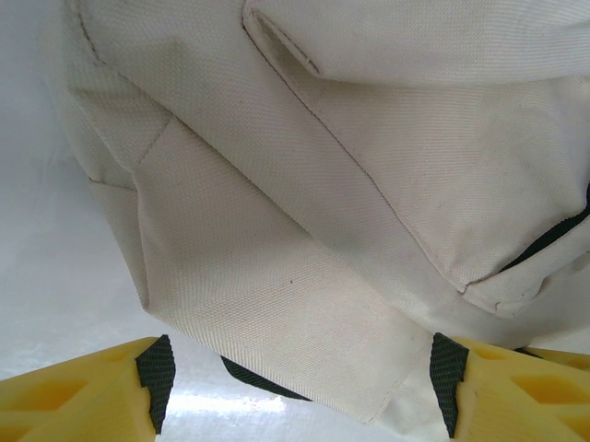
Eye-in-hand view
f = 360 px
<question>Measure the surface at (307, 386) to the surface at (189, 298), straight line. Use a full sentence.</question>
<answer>In the real scene, the surface at (307, 386) and the surface at (189, 298) are separated by 5.9 cm, point to point.</answer>
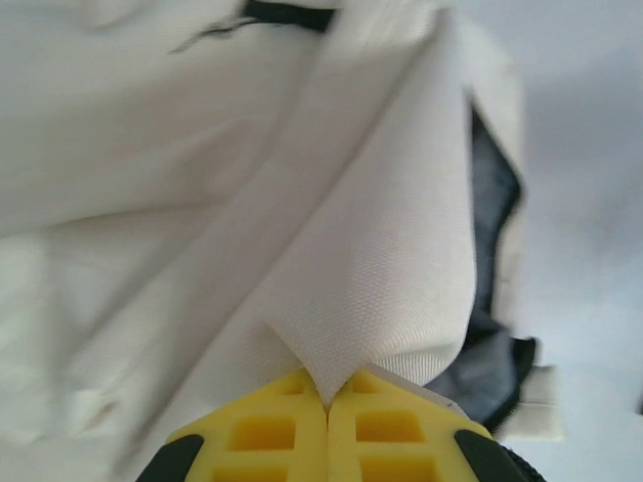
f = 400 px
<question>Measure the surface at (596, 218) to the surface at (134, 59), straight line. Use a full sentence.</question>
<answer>In the real scene, the surface at (596, 218) and the surface at (134, 59) are separated by 39.2 cm, point to point.</answer>
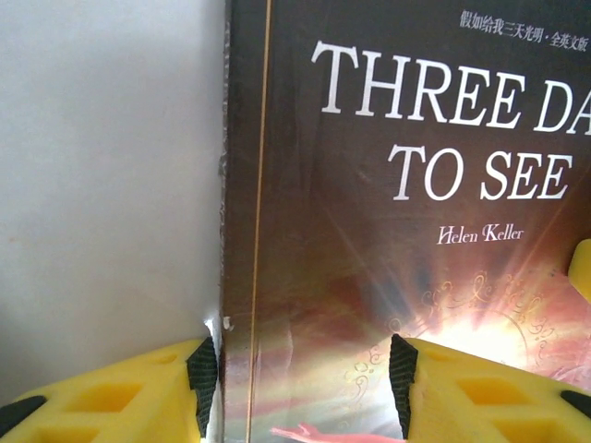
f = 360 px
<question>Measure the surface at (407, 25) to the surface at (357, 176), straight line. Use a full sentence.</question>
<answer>In the real scene, the surface at (407, 25) and the surface at (357, 176) are separated by 3.3 cm, point to point.</answer>
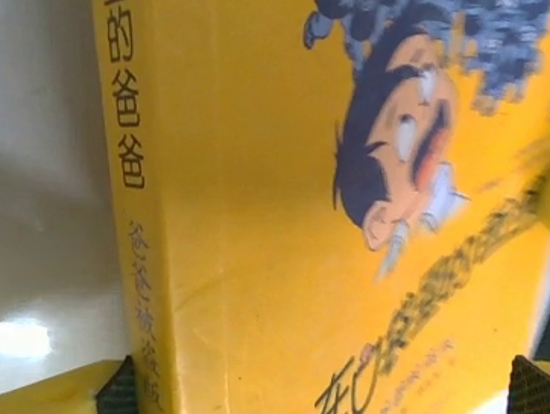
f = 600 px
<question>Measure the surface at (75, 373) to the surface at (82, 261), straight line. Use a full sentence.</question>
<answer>In the real scene, the surface at (75, 373) and the surface at (82, 261) are separated by 2.1 cm, point to point.</answer>
